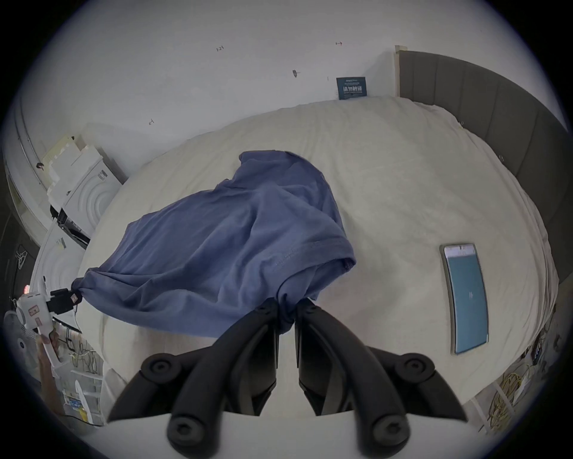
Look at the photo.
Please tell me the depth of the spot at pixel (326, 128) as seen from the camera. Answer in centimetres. 44.5 centimetres.
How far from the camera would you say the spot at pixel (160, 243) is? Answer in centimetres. 30.2 centimetres.
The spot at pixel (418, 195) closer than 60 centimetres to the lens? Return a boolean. True
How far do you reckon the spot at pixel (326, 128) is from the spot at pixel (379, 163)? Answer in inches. 9.1 inches.
